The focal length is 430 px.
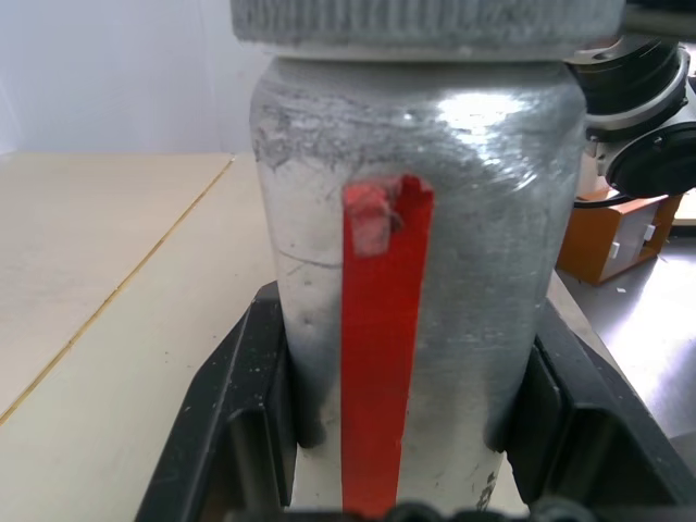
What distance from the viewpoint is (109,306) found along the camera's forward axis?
0.339 meters

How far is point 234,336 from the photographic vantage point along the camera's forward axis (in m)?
0.071

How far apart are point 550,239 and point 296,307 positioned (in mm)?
36

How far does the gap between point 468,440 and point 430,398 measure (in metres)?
0.013

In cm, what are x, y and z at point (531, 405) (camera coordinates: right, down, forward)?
(2.9, 2.2, 6.7)

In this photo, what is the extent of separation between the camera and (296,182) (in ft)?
0.187

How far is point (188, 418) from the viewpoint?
0.059 meters

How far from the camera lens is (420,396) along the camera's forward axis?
6.3 cm

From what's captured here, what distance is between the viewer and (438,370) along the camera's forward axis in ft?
0.198

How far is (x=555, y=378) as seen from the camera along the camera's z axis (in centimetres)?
6.2

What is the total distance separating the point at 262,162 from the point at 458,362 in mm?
39

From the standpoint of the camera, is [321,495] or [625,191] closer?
[321,495]

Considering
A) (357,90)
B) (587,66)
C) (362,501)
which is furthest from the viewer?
(587,66)

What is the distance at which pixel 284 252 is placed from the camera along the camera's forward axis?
0.060m

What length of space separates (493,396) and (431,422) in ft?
0.034

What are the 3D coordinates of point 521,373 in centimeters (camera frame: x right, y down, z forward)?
(2.7, 1.7, 6.6)

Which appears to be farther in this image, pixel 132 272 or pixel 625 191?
pixel 132 272

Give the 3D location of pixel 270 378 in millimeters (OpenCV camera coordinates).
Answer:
(-11, 17, 63)

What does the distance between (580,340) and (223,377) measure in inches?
2.22

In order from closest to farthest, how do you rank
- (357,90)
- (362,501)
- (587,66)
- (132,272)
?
(357,90)
(362,501)
(587,66)
(132,272)

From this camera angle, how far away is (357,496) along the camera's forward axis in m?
0.074

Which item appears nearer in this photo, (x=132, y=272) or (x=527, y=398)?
(x=527, y=398)
